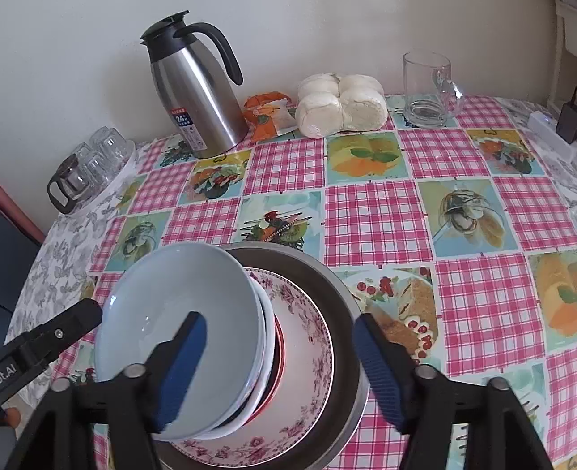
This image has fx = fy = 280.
<question>Is the spot at (318, 172) less than 0.7 meters away from where the picture was taken?</question>
<answer>Yes.</answer>
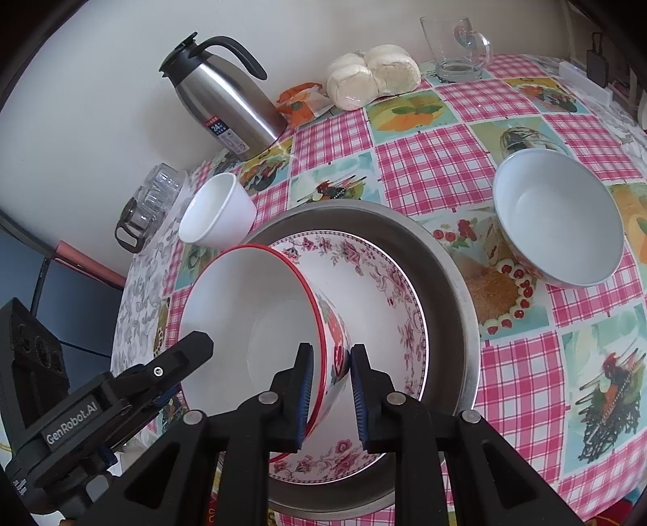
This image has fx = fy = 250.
<question>Is the spot at (131, 344) less than 0.8 meters away from where the picture was taken?</question>
<answer>Yes.</answer>
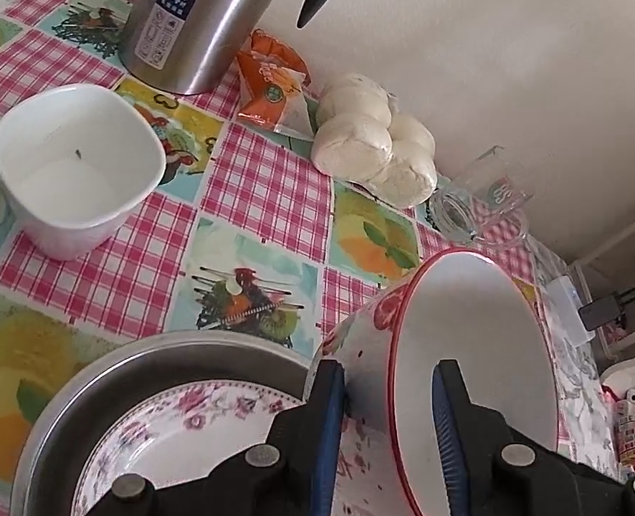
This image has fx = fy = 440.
<question>Is the spot at (533, 16) less than 0.24 meters away from where the picture was taken?</question>
<answer>No.</answer>
